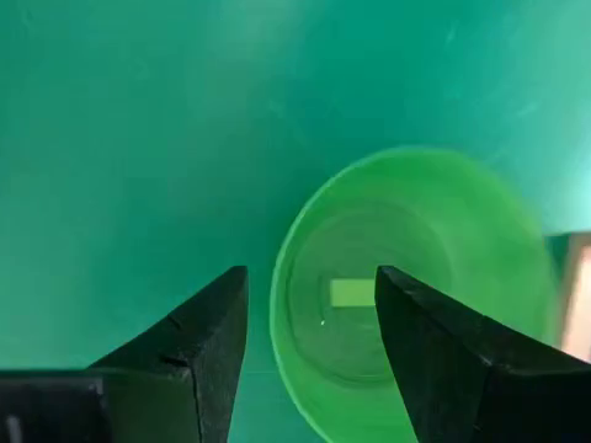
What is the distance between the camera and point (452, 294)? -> 20.4 centimetres
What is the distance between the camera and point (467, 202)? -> 18.8 centimetres
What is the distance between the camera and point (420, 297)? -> 8.5 centimetres
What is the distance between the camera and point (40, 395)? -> 3.3 centimetres
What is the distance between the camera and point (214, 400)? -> 7.2 centimetres
